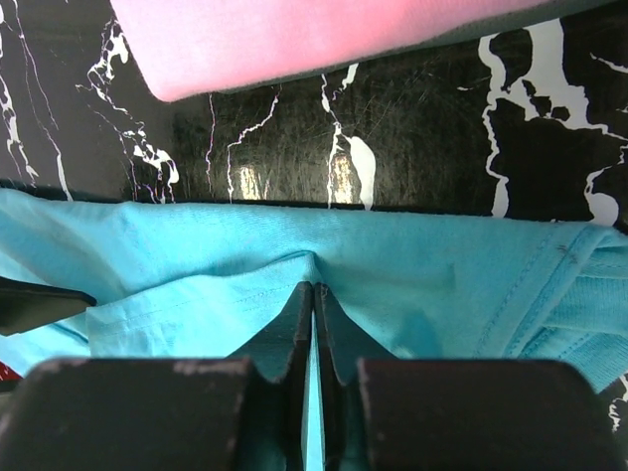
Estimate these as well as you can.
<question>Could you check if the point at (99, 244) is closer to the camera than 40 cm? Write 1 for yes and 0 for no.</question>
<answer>1</answer>
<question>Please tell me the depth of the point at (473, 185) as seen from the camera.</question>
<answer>11.8 cm</answer>
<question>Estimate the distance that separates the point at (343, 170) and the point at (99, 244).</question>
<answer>15.6 cm</answer>
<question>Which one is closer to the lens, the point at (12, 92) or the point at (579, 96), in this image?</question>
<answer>the point at (579, 96)</answer>
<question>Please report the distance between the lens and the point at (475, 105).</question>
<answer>11.0 cm</answer>
